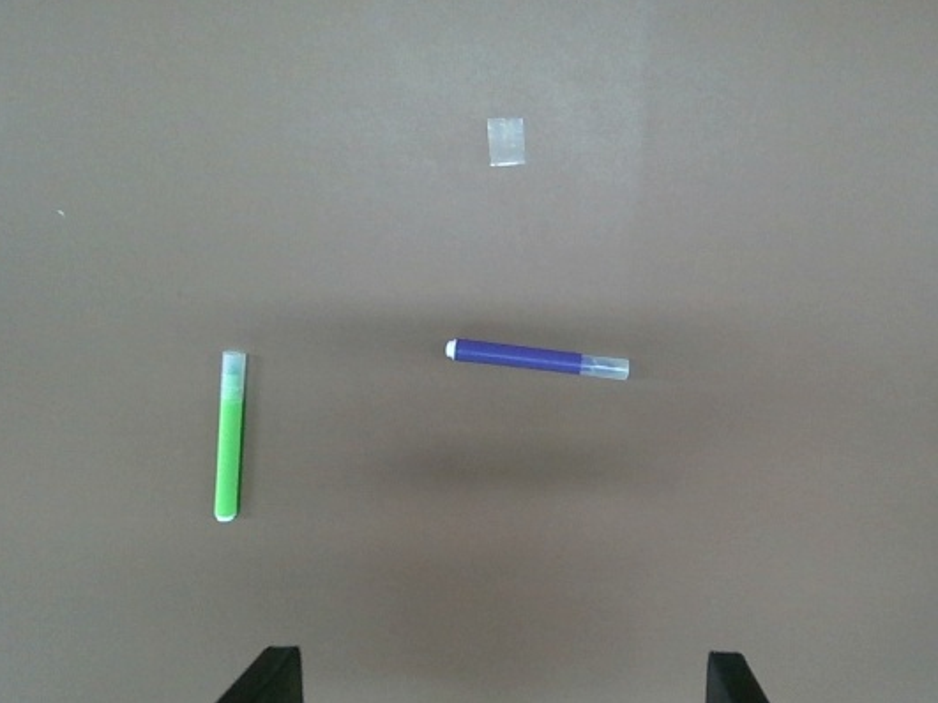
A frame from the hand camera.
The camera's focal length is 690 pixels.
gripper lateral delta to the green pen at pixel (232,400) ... left 8.8 in
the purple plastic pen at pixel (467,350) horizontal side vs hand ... left
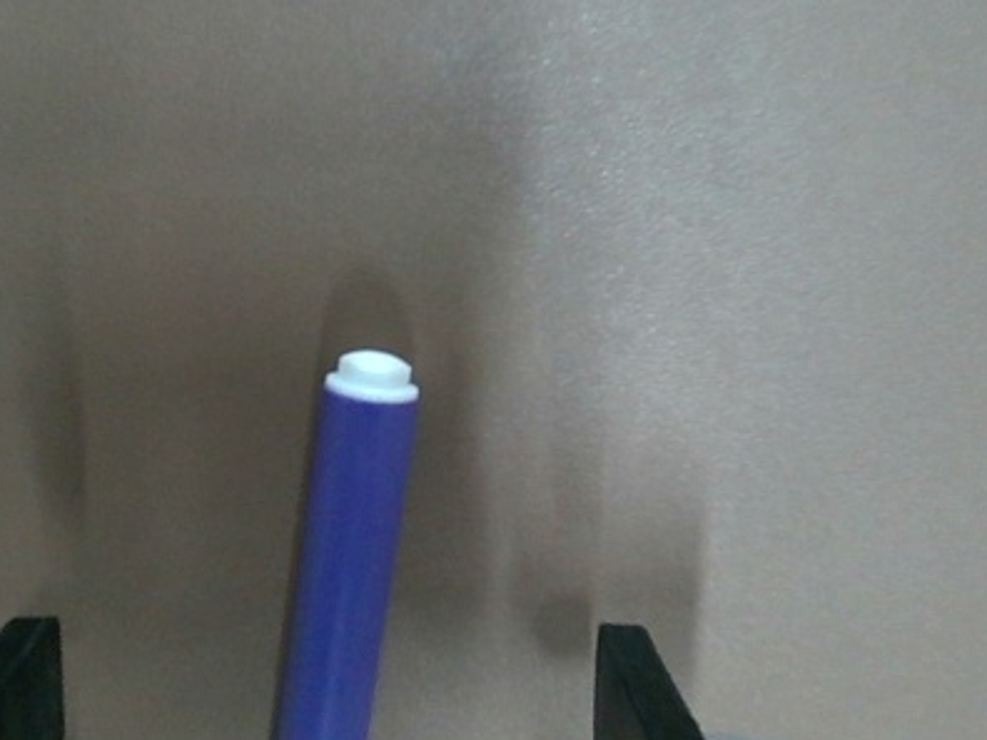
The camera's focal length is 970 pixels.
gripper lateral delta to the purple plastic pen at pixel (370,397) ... right 0.3 in
